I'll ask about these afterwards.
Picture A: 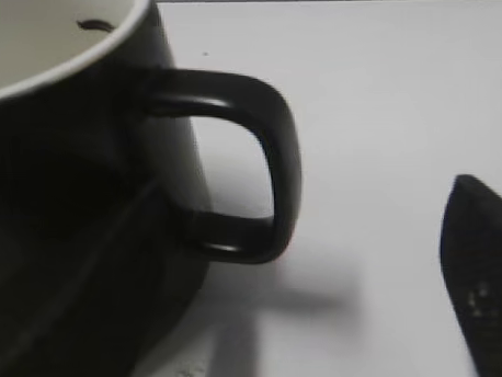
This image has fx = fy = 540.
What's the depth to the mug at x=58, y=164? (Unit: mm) 99 millimeters from the camera.
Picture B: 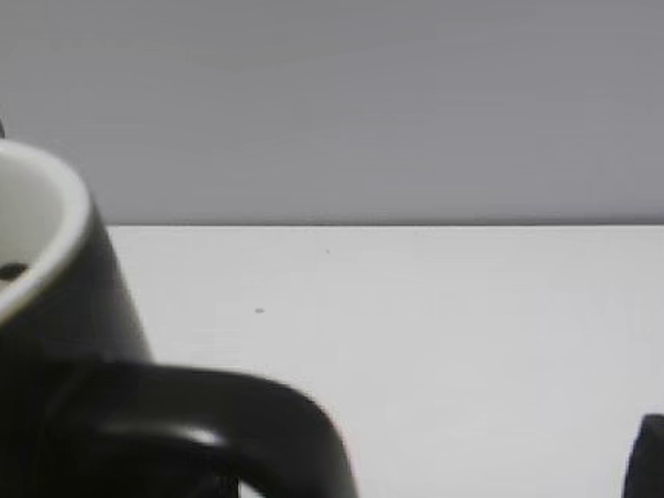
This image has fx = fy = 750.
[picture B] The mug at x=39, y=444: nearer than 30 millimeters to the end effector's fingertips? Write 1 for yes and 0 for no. 0
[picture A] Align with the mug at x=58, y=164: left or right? Left!
